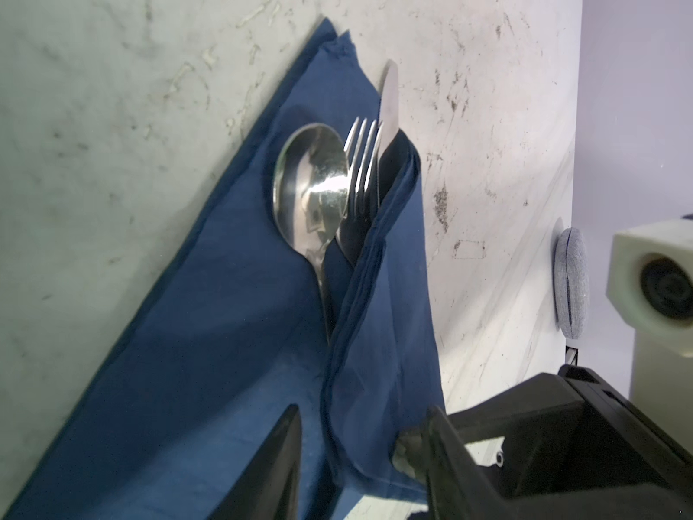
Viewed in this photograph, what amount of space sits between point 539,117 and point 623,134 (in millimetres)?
222

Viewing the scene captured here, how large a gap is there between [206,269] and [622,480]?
160 millimetres

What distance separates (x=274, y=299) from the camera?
11.4cm

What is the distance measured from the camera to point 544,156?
0.307 metres

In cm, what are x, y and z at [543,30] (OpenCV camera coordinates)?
(19.5, -21.1, 27.2)

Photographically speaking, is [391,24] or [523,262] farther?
[523,262]

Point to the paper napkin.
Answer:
(209, 360)

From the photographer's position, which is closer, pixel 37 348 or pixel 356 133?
pixel 37 348

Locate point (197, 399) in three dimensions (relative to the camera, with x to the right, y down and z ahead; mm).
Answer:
(-49, 43, 100)

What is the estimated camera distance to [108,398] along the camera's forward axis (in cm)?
8.6

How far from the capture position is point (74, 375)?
0.083 metres

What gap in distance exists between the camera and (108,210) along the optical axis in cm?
8.4

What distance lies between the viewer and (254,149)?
0.102 m

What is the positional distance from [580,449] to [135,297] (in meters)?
0.172

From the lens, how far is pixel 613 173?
405 millimetres

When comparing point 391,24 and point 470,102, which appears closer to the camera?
point 391,24

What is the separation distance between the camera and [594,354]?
0.500 metres

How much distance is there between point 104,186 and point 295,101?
6.3 centimetres
